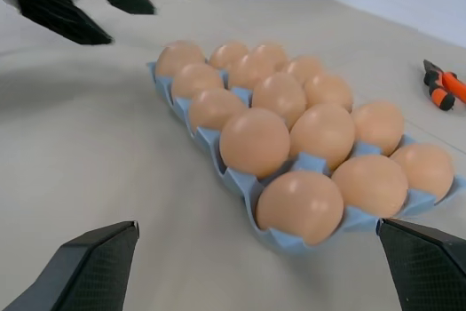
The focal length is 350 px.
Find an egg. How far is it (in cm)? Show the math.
Position in the image: (302, 203)
Opposite edges: (262, 192), (341, 218)
Apparent size = √((341 − 262)² + (218 − 192)²) = 83 px
True size ≈ 4.3 cm
Distance = focal length × true size ÷ apparent size = 350 × 4.3 ÷ 83 = 18.1 cm
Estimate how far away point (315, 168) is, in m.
0.211
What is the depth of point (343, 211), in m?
0.185
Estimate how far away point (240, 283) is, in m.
0.179
